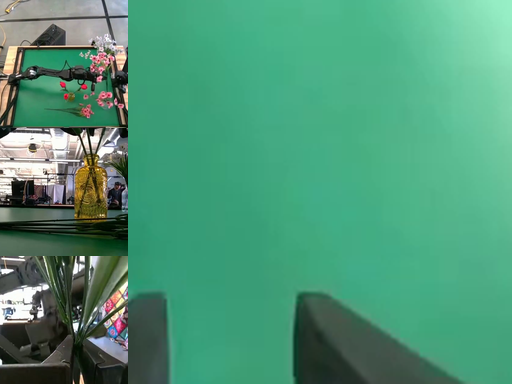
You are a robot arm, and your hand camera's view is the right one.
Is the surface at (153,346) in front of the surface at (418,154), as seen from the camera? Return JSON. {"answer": true}
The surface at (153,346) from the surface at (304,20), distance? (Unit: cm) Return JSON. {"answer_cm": 23.6}
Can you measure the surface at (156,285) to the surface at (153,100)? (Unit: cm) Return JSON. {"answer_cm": 7.5}
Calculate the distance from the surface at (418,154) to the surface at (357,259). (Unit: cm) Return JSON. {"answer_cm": 4.3}
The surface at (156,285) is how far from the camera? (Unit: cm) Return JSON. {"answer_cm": 30.2}
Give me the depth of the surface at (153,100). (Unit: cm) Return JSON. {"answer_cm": 31.3}
